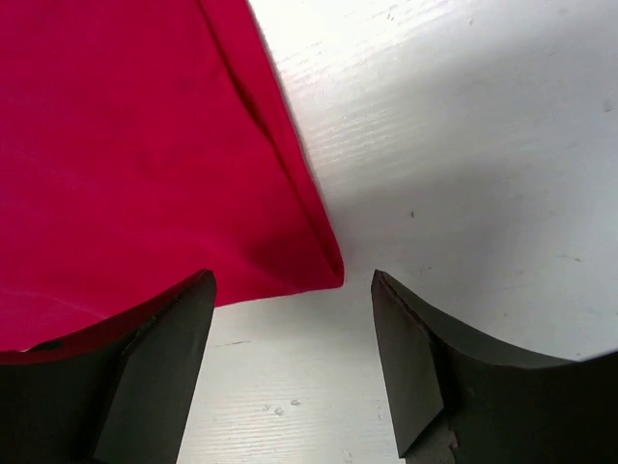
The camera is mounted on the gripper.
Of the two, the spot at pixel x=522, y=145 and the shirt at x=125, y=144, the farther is the shirt at x=125, y=144.
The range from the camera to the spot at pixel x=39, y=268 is 0.217 metres.
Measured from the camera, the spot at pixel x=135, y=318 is 0.093 metres away.
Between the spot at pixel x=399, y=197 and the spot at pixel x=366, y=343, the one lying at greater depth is the spot at pixel x=366, y=343.
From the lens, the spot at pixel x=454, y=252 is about 0.159 metres away.
